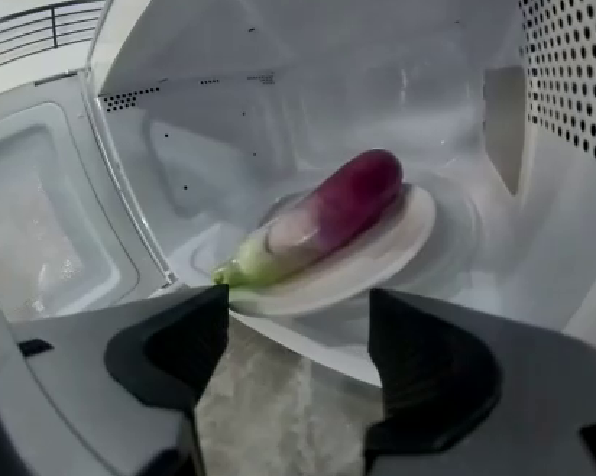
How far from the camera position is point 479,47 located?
0.422 feet

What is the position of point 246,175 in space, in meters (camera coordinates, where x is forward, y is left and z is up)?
(0.297, 0.074, 0.086)

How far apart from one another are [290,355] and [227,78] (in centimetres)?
30.7

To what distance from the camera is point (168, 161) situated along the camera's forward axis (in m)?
0.196

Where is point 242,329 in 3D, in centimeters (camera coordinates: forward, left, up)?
(18.1, 4.6, -7.7)

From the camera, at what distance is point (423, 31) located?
0.151m

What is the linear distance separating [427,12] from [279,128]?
0.262 m

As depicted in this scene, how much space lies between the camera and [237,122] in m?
0.264

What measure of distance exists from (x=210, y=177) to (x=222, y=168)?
0.072ft

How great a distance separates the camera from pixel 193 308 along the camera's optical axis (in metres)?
0.072

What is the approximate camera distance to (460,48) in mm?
148

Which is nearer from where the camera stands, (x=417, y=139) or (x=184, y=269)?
(x=184, y=269)

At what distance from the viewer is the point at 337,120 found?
0.294 meters

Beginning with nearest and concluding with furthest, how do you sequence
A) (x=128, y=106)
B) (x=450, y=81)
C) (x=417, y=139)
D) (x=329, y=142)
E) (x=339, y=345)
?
(x=339, y=345)
(x=128, y=106)
(x=450, y=81)
(x=417, y=139)
(x=329, y=142)

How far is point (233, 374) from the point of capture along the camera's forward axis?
15.1cm

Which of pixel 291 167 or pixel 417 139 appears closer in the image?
pixel 417 139
